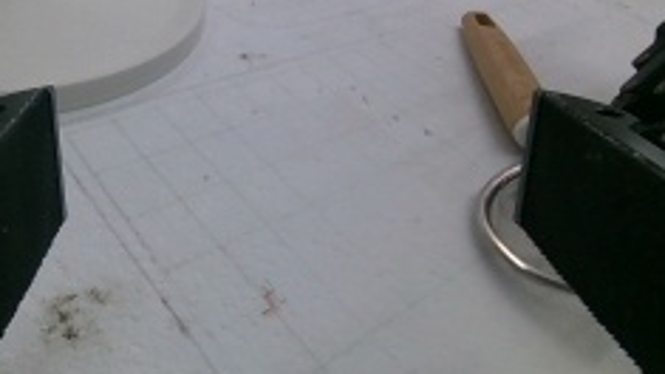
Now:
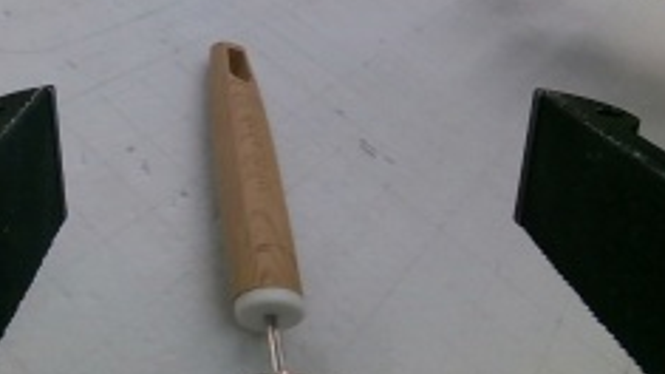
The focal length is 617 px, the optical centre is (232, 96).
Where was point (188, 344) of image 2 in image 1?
[410, 200]
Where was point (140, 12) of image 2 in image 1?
[349, 11]
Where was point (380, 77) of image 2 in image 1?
[554, 68]
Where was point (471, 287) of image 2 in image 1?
hidden
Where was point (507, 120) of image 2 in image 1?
out of view
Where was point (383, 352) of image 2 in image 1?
hidden
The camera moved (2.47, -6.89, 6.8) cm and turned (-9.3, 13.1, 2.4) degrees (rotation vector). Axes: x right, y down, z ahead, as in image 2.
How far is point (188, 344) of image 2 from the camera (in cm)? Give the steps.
Match in image 1: (410, 200)
Lens distortion: small
With the camera's turn undone = (410, 200) rotated by (9.3, -13.1, -2.4) degrees = (265, 92)
Shift in y = 92 − 344 = -252 px
Pixels from centre = 92 − 96 = -4 px
Depth = (focal length × move down − pixels from centre × move ahead) / shift = (617 × (-6.89) − (-4) × 6.8) / (-252) = (-4251.13 − (-27.2)) / (-252) = -4223.93 / (-252) = 16.8 cm
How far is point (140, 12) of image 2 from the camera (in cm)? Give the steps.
Match in image 1: (349, 11)
Lens distortion: small
With the camera's turn undone = (349, 11) rotated by (9.3, -13.1, -2.4) degrees = (202, -94)
Shift in y = -94 − 12 = -106 px
Pixels from centre = -94 − 96 = -190 px
Depth = (focal length × move down − pixels from centre × move ahead) / shift = (617 × (-6.89) − (-190) × 6.8) / (-106) = (-4251.13 − (-1292)) / (-106) = -2959.13 / (-106) = 27.9 cm
